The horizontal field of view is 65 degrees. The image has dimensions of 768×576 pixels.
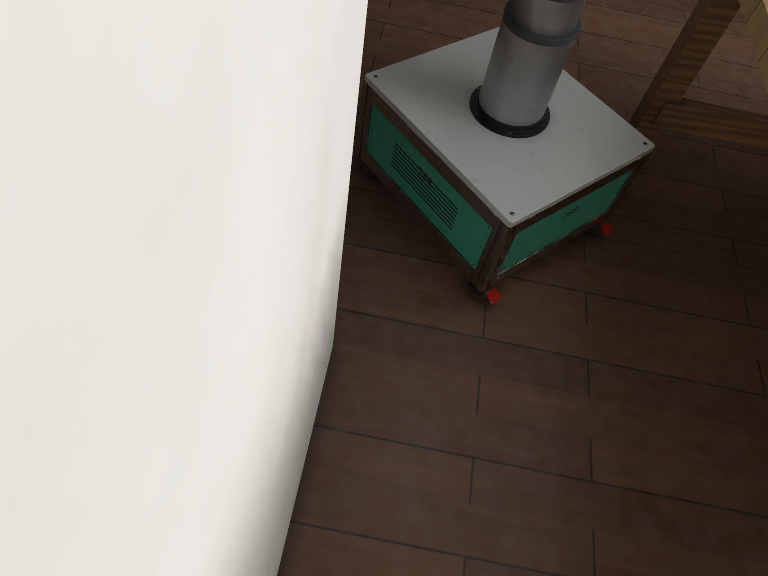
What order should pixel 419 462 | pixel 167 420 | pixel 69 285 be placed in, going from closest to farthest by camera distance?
pixel 69 285 < pixel 167 420 < pixel 419 462

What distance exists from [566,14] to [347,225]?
0.72m

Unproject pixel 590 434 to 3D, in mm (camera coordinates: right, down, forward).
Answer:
(464, 329, 1366)

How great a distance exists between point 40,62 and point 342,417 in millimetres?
1233

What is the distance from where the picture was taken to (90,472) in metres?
0.20

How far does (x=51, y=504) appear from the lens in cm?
17.8

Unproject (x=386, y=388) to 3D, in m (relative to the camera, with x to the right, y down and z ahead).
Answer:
(0.006, 0.226, 1.369)

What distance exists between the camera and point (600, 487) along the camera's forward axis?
1.30m

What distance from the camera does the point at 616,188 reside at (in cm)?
152.6

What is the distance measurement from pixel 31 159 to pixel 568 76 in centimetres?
161.8

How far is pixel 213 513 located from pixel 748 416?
1423mm

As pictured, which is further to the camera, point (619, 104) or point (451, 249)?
point (619, 104)

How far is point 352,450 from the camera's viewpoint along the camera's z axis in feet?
4.20

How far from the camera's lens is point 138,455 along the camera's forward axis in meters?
0.24

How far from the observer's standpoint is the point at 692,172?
1.90m

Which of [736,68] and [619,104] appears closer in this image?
[619,104]

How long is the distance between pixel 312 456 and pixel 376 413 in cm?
16.7

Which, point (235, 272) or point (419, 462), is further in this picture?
point (419, 462)

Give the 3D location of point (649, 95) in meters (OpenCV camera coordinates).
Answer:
(0.735, -0.533, 1.684)

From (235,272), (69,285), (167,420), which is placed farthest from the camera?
(235,272)

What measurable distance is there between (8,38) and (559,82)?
5.218 ft

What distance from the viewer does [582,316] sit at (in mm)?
1543

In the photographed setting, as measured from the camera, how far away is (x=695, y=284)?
164.7cm
